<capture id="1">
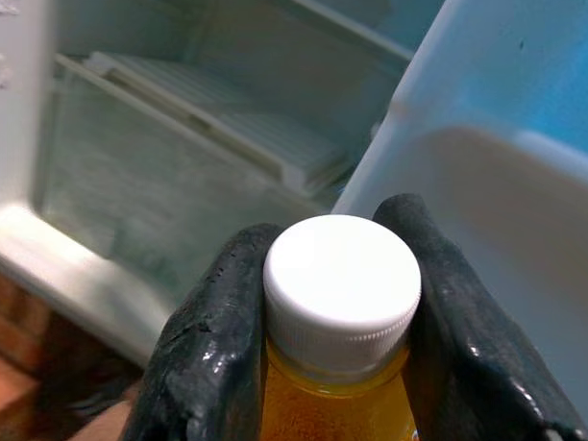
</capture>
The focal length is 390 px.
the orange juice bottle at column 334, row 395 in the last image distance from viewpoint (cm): 7
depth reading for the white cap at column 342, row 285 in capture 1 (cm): 6
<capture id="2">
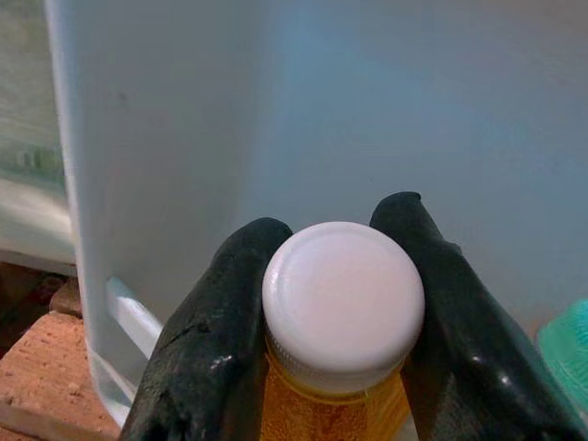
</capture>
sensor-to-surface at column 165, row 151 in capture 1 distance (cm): 46
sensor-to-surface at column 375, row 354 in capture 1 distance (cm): 6
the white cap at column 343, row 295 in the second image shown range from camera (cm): 7
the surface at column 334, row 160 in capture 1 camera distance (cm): 52
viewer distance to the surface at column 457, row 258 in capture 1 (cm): 7
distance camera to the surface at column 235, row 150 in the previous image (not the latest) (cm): 43
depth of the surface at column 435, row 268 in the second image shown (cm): 7
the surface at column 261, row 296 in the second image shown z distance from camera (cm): 7
